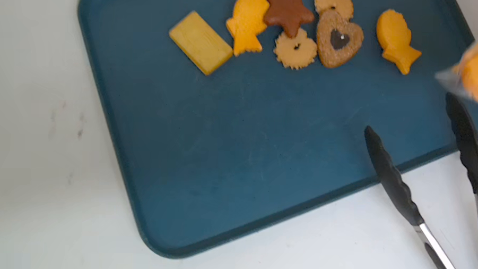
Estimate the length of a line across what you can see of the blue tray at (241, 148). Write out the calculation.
Actual size ≈ 38.1 cm
Opposite edges: (109, 127), (467, 25)
Size in the image = √((467 - 109)² + (127 - 25)²) = 372 px
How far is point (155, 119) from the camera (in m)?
0.33
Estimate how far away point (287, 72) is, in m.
0.35
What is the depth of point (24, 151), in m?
0.32
